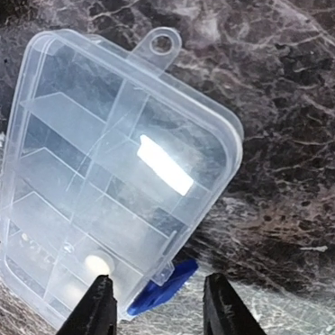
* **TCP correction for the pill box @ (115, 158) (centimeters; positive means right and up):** [-1.5, 3.5]
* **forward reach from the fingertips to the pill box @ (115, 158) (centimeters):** 2.5
